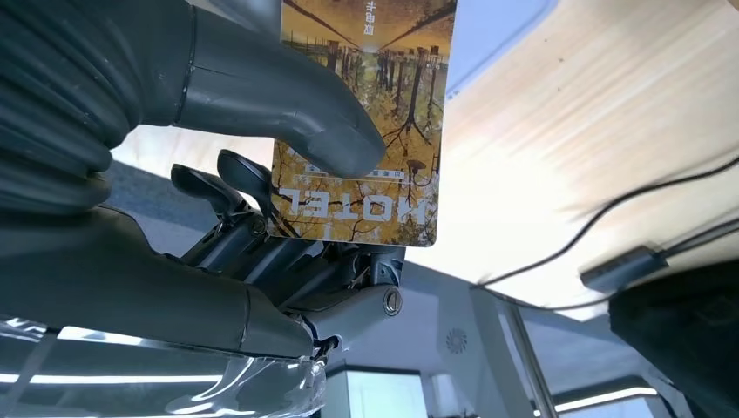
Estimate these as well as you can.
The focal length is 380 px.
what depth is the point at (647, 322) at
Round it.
Roughly 17in.

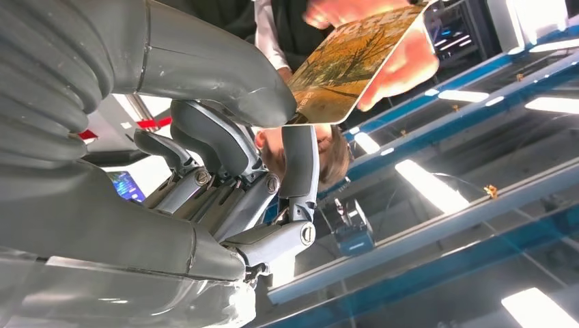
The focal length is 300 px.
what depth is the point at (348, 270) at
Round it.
Roughly 93in.

